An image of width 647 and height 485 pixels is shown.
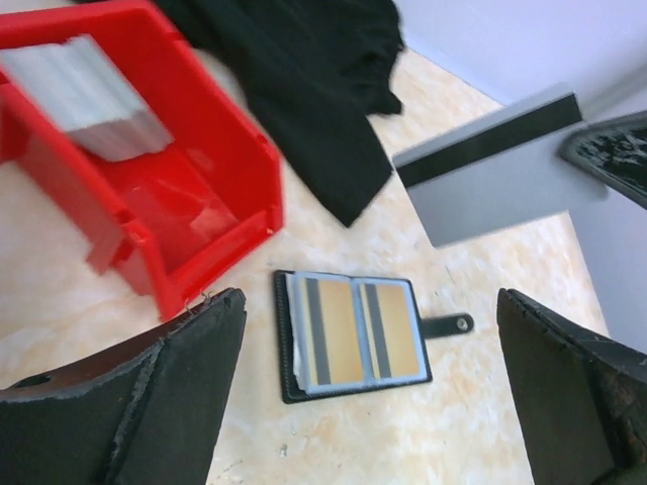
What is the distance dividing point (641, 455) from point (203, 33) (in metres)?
0.420

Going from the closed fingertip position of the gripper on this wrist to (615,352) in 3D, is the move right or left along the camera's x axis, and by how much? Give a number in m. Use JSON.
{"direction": "right", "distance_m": 0.045}

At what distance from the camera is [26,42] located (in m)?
0.255

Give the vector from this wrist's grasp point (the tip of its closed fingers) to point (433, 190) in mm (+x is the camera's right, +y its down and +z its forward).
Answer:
(38, -45, 60)

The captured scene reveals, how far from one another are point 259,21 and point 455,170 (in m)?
0.308

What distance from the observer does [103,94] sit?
26.5cm

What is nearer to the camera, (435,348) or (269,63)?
(269,63)

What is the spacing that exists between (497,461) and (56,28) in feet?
1.635

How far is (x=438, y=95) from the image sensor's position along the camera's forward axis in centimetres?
63.3

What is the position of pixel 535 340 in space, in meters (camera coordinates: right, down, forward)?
(0.056, 0.026, 0.109)

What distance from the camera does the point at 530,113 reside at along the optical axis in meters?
0.174

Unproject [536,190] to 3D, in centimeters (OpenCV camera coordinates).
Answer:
(9.5, -2.3, 18.6)

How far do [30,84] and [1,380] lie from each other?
6.21 inches

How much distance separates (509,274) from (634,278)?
31.2 centimetres

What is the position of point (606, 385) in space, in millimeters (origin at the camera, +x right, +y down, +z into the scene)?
(52, 27, 75)

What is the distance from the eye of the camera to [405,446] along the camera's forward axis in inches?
14.55

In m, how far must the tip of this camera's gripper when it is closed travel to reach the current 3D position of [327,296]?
0.222

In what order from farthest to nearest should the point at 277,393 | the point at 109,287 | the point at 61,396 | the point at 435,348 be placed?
the point at 435,348 > the point at 277,393 > the point at 109,287 > the point at 61,396

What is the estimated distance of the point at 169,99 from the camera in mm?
332

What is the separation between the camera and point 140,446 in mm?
85

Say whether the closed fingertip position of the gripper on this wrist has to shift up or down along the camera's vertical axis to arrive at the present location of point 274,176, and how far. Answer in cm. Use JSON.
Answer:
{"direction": "up", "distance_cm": 6.7}

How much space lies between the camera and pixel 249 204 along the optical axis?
34.9cm

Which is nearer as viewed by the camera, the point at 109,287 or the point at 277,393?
the point at 109,287

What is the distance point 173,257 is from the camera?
1.069 feet

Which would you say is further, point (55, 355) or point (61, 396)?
point (55, 355)

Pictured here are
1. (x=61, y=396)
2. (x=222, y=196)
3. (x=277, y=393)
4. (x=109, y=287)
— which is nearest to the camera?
(x=61, y=396)

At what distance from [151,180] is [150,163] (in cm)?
1.5
